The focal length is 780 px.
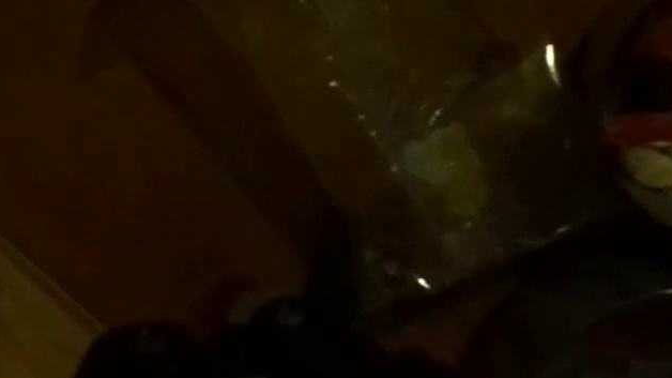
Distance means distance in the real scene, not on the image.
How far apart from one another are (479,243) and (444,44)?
56 millimetres

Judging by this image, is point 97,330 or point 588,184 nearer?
point 588,184

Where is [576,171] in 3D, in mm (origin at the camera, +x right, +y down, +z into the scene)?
(66, -5, 210)

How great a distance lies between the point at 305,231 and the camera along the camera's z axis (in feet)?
0.774

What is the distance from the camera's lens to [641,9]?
180mm

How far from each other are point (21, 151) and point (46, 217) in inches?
0.82

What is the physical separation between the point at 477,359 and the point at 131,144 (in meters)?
0.120

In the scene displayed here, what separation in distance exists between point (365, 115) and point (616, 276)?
8.2cm

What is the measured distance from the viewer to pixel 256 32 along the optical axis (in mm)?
212

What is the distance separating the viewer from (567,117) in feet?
0.680

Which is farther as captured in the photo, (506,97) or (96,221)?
(96,221)

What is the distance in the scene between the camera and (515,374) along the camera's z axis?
0.222 metres

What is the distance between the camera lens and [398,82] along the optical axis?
20.7 cm

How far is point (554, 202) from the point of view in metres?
0.213

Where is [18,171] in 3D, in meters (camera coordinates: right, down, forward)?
(-0.091, -0.005, 0.240)

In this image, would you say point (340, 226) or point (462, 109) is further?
point (340, 226)

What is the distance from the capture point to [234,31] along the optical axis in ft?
0.701

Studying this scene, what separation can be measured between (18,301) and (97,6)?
8.7cm

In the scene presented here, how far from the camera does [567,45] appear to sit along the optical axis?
0.210 metres

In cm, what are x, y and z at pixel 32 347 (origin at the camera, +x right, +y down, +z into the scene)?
(-8.3, 4.3, 23.3)

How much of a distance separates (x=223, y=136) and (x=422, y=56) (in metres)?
0.063
